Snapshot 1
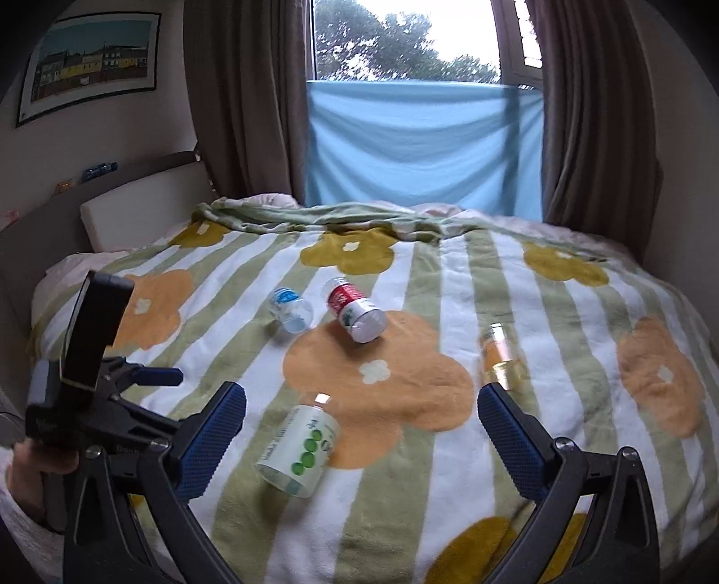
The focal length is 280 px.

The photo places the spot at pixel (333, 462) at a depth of 269 mm.
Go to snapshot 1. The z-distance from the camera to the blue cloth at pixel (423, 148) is 1013 mm.
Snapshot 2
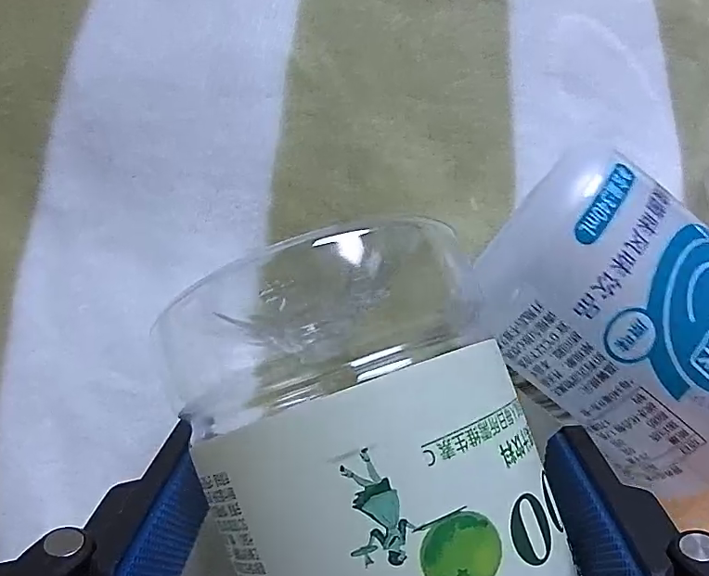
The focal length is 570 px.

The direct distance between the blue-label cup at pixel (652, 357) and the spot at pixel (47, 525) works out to 142 mm.
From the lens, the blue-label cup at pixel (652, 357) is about 99 mm away.
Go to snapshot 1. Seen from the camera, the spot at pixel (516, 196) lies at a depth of 1023 mm.
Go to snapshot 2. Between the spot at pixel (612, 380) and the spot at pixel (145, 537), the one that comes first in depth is the spot at pixel (145, 537).
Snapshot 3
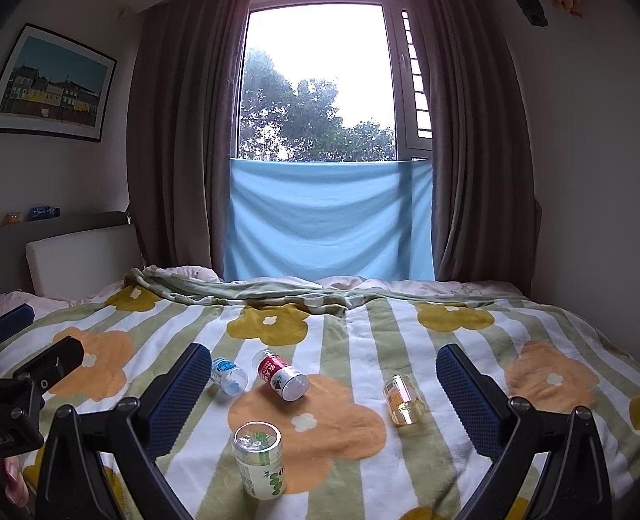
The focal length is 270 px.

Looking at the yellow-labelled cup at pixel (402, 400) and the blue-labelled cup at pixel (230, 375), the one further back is the blue-labelled cup.
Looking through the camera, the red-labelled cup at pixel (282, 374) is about 467 mm away.
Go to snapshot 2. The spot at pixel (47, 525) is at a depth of 118 mm.
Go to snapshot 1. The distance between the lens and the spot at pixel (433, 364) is 377 mm.
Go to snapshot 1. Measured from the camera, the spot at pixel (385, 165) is 1094 mm away.
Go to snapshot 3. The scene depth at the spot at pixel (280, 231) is 1329 mm.
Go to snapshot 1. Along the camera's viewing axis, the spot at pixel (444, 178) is 1060 mm out.
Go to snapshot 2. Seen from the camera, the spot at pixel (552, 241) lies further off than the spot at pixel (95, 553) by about 28 mm.
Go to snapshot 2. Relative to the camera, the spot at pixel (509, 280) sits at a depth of 107 mm.
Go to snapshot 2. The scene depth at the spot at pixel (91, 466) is 124 mm.
